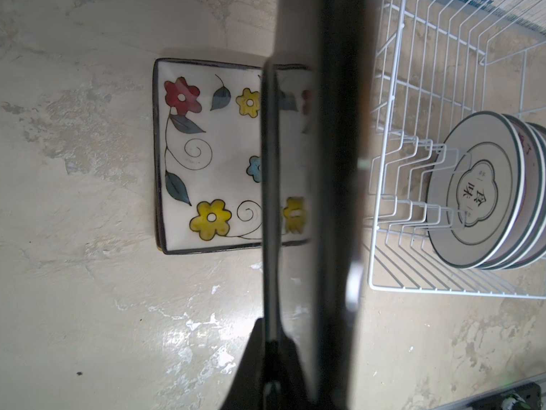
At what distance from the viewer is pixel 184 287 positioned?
0.321 m

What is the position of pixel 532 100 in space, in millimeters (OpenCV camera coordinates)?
(580, -218, 495)

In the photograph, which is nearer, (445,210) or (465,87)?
(445,210)

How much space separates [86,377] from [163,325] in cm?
9.1

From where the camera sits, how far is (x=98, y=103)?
0.291 m

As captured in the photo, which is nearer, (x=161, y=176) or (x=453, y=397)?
(x=161, y=176)

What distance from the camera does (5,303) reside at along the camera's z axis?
0.906 feet

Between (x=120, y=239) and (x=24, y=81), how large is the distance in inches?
7.44

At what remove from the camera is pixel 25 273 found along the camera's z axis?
0.918 ft

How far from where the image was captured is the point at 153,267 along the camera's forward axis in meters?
0.312

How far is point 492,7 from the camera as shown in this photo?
46.9cm

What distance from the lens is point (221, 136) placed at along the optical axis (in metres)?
0.298

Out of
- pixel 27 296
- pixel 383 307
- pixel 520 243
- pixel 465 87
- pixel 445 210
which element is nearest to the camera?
pixel 520 243

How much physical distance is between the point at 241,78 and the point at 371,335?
415 mm

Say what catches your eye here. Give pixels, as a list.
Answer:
- dark edge-on band (328, 173)

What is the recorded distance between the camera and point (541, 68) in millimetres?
502

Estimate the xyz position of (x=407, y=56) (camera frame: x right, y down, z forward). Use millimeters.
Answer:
(239, -246, 402)

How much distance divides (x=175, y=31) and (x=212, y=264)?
285mm
